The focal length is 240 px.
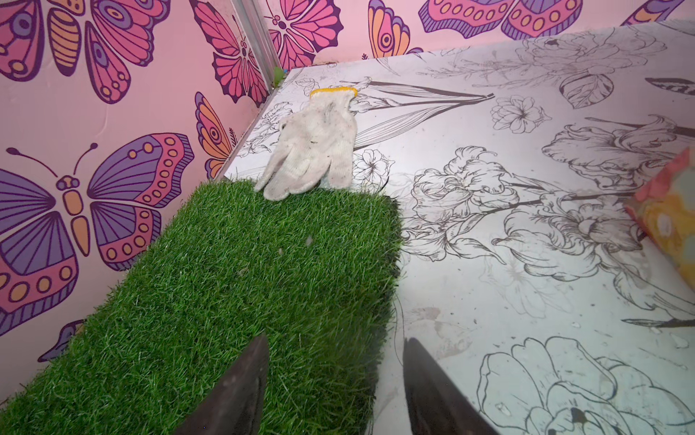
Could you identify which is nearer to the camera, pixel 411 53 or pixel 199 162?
pixel 199 162

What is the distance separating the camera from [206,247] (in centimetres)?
25.8

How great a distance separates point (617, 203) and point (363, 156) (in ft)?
0.75

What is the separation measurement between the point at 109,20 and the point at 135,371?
0.33 metres

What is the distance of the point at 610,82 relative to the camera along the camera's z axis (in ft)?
0.90

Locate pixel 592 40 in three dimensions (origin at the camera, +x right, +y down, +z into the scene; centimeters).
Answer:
(34.3, -21.5, 32.5)

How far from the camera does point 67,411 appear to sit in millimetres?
190

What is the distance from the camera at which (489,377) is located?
0.513 feet

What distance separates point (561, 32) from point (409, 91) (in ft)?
0.78

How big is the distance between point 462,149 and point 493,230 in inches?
3.95

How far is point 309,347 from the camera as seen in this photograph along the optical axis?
181 mm

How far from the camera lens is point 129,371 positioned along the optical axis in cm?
19.9

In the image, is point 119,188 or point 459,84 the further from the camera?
point 459,84

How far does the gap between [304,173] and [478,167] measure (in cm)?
19.2

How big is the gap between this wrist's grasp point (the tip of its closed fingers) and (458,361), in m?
0.12

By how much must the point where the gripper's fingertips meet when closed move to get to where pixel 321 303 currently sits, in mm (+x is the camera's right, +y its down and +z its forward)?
(-12, 18, 101)

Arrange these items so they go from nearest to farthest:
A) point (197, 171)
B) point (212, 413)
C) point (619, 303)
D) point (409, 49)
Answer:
point (212, 413)
point (619, 303)
point (197, 171)
point (409, 49)

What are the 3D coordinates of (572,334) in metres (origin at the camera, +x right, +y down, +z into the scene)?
(0.154, 0.074, 0.158)

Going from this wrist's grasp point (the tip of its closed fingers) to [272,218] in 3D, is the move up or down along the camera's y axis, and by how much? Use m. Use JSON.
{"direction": "up", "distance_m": 0.045}

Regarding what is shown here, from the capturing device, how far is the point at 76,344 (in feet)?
0.71

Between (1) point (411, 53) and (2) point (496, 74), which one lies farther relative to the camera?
(1) point (411, 53)

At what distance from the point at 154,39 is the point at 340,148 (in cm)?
26.8

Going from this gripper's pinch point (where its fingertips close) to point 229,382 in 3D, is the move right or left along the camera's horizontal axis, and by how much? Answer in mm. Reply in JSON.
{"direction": "left", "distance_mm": 31}

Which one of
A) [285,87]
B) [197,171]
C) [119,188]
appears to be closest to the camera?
[119,188]

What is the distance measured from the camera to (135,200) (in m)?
0.31

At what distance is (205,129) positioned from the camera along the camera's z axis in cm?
39.1

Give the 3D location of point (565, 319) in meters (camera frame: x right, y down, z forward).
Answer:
(0.155, 0.067, 0.164)
